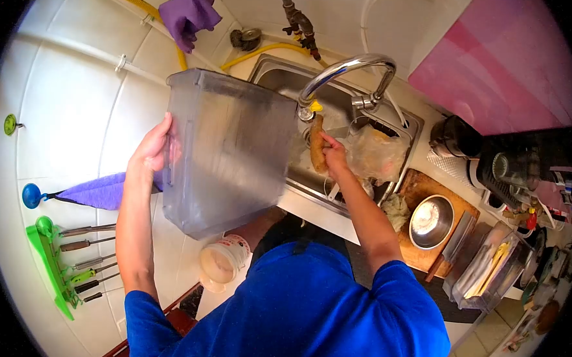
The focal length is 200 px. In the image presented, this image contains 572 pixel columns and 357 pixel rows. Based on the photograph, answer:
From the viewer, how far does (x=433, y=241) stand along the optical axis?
0.532m

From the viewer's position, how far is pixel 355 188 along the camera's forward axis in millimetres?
465

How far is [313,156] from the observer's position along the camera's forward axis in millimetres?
579

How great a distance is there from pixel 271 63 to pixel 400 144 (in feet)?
1.800

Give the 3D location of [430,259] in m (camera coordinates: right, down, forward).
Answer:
(0.544, 0.313, 0.557)

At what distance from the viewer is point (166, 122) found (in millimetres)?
339

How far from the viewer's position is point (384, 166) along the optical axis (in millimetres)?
532

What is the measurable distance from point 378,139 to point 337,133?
1.194 ft

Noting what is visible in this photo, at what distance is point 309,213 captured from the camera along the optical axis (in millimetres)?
670

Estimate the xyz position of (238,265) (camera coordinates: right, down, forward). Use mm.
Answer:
(-334, 609, 1270)

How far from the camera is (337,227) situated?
662mm

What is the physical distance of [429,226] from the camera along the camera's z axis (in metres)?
0.561

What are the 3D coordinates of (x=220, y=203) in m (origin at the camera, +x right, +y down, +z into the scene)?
(-0.191, 0.074, 0.560)

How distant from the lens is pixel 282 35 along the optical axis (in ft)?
2.068

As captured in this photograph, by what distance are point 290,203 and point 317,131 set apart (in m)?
0.258

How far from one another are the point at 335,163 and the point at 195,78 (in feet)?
1.313
